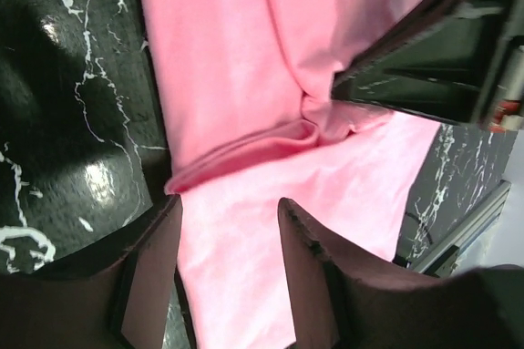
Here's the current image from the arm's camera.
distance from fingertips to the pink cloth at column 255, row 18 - 0.09 metres.
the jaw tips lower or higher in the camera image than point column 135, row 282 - Higher.
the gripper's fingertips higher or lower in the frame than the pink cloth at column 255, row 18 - Lower.
